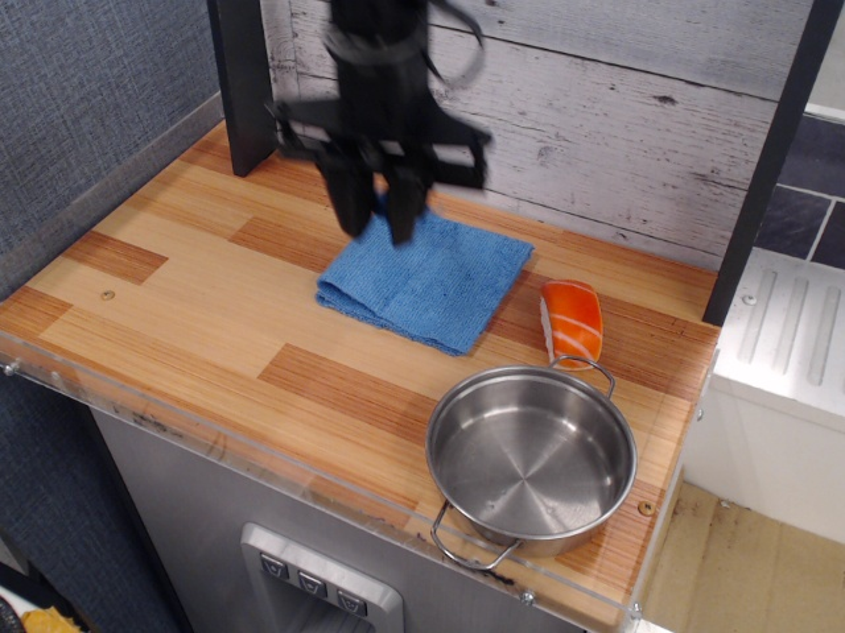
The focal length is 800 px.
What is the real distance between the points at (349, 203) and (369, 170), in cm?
1.9
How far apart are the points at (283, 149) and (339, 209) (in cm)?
3.9
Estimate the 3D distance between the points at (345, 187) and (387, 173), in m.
0.02
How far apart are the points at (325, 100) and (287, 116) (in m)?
0.02
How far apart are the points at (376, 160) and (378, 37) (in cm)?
6.9
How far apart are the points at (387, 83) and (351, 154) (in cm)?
5.2
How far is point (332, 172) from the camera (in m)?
0.37
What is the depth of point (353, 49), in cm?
31.9
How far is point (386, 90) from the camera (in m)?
0.34
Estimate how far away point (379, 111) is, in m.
0.34
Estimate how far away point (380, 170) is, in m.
0.38
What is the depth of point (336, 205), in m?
0.39
